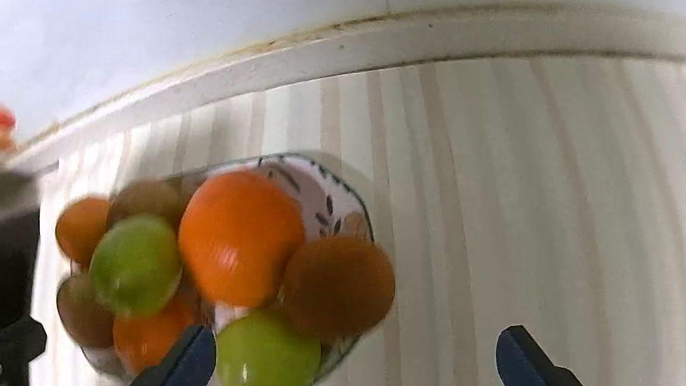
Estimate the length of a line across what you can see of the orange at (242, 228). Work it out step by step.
Actual span ~ 7.4 cm
Edge pixels: (206, 300), (267, 179)
Span in the image = sqrt((267 - 206)**2 + (300 - 179)**2) = 136 px
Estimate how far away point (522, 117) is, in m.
0.248
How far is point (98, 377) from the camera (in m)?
0.254
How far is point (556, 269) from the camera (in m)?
0.213
